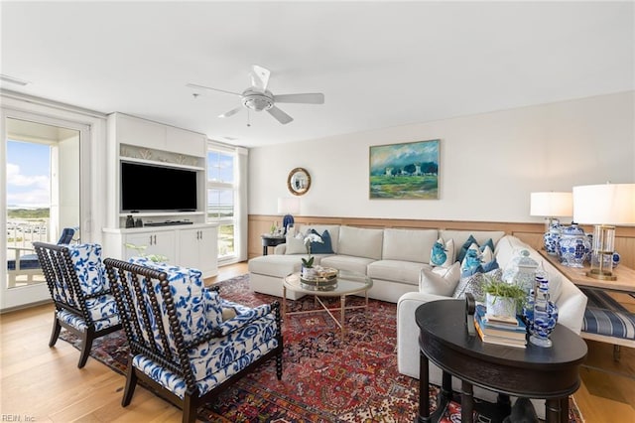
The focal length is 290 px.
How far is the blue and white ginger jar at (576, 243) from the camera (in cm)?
250.2
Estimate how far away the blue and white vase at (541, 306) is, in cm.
127.1
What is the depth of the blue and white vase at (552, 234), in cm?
298.2
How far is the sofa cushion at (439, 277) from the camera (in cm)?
204.3
